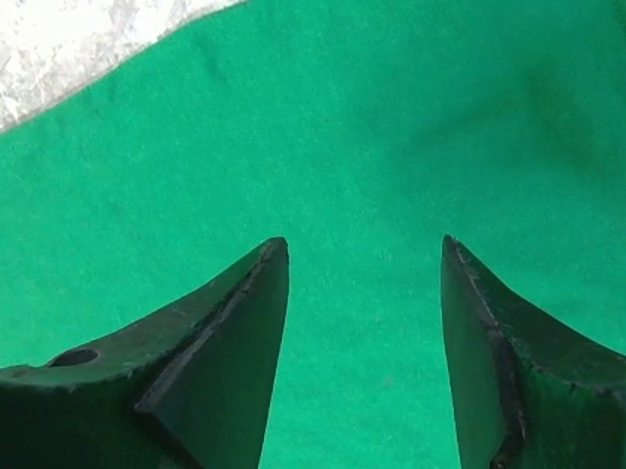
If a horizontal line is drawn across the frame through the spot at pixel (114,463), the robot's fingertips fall above it.
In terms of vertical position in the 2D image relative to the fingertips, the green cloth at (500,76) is further up.
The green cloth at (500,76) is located 0.064 m from the end effector's fingertips.
